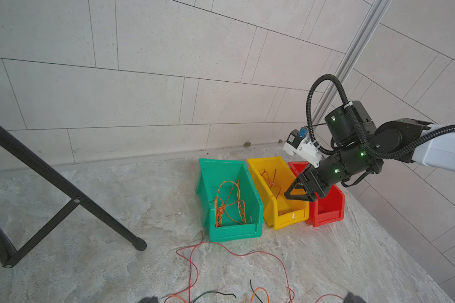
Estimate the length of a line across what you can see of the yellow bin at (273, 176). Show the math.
Actual span ≈ 18.5 cm
Edge pixels: (269, 157), (290, 224)
Span in pixels = √((290 - 269)² + (224 - 157)²) = 70 px
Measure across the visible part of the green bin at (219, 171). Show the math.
Actual span ≈ 18.4 cm
Edge pixels: (224, 160), (235, 239)
Span in pixels = √((235 - 224)² + (239 - 160)²) = 80 px
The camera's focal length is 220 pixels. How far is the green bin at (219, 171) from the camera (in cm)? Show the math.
Depth = focal length · actual span / span in pixels = 220 · 18.4 / 80 = 50.6 cm
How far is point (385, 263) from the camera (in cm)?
60.2
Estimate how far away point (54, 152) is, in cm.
47.1
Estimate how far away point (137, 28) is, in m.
0.404
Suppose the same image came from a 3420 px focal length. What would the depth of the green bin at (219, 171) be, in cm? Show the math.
Depth = focal length · actual span / span in pixels = 3420 · 18.4 / 80 = 786.6 cm
